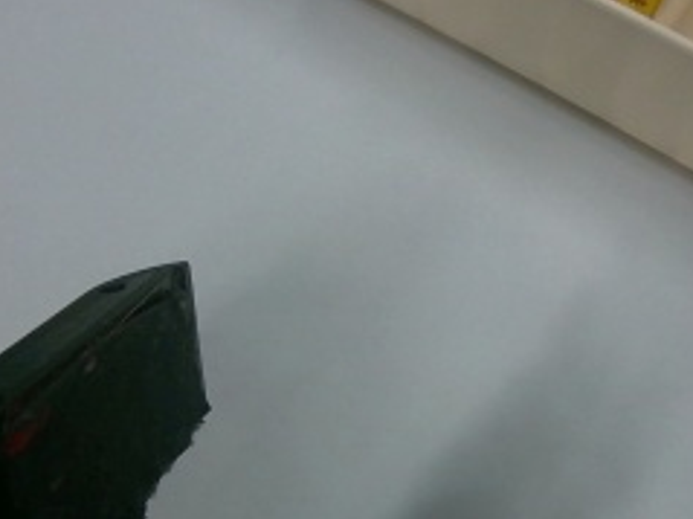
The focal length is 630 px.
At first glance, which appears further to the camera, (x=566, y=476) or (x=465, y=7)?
(x=465, y=7)

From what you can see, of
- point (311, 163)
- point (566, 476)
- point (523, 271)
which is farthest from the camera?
point (311, 163)

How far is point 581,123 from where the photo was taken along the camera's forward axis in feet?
0.700

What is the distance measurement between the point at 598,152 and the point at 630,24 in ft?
0.170

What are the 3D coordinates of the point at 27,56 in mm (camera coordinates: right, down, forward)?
(-106, -69, 230)

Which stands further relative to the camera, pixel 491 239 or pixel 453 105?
pixel 453 105

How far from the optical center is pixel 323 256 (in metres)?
0.190

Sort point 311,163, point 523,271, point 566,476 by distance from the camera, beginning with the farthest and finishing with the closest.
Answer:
point 311,163, point 523,271, point 566,476

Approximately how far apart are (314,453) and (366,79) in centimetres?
13.0

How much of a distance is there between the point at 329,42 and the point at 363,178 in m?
0.062

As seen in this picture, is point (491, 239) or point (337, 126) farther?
point (337, 126)

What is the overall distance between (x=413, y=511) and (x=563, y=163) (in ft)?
0.401

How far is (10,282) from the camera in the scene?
188 mm

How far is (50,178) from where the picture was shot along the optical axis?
8.09 inches

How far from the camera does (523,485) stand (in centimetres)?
15.6

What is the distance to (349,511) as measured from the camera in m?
0.155

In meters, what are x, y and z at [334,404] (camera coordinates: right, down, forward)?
(-0.003, 0.038, 0.168)

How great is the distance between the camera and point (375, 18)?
9.41 inches

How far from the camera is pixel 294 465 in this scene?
16.1 cm

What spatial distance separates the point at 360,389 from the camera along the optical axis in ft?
0.557

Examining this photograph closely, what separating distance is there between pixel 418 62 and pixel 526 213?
0.072m

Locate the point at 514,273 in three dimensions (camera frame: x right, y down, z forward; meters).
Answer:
(0.051, 0.004, 0.186)

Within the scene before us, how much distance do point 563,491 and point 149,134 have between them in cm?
16.6
